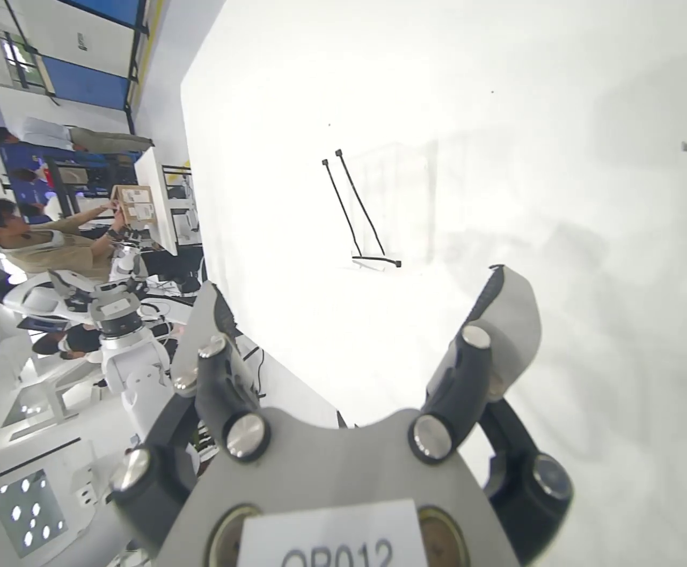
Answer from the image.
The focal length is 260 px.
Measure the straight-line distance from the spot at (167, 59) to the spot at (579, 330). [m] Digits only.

3.465

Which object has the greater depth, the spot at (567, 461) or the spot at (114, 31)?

spot at (114, 31)

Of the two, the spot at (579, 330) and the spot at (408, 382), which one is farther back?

spot at (408, 382)

